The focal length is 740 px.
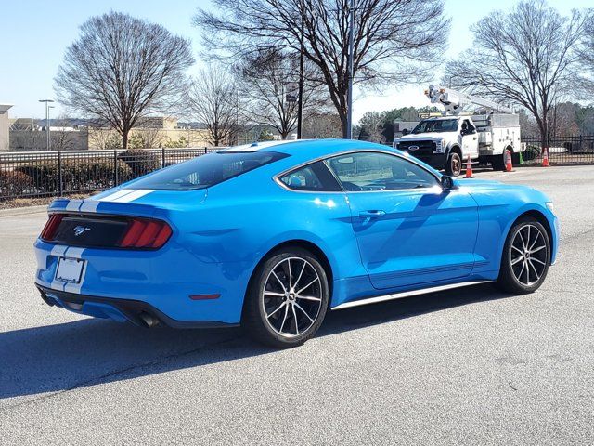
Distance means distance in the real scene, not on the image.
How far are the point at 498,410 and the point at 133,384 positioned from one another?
2128mm

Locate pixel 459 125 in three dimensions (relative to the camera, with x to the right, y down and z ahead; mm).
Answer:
(5924, -3528, 27047)

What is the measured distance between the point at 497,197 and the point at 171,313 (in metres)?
3.22

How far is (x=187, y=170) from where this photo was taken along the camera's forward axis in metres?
5.76

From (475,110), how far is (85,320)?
101ft

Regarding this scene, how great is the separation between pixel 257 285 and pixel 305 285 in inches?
17.0

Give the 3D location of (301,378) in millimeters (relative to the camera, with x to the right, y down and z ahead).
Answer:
(26, 951, 4547)

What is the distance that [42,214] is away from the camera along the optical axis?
17.3 meters

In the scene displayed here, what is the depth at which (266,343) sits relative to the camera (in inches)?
200

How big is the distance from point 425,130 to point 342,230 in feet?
73.5

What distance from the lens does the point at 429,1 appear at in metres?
31.9

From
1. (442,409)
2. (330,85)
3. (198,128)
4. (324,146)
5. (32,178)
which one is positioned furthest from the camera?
(198,128)

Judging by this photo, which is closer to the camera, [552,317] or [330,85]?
[552,317]

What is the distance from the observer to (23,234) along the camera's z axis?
12797mm

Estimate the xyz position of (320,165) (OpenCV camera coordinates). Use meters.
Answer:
(0.18, -0.43, 5.60)

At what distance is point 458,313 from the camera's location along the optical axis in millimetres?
6156

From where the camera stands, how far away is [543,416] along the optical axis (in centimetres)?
389

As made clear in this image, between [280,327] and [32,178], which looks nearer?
[280,327]

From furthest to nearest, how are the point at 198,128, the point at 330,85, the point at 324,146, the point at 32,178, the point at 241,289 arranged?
the point at 198,128 > the point at 330,85 > the point at 32,178 > the point at 324,146 > the point at 241,289

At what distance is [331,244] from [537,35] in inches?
1810

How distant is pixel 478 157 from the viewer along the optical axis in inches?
1147

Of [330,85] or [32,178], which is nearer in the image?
[32,178]

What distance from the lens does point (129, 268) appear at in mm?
4625
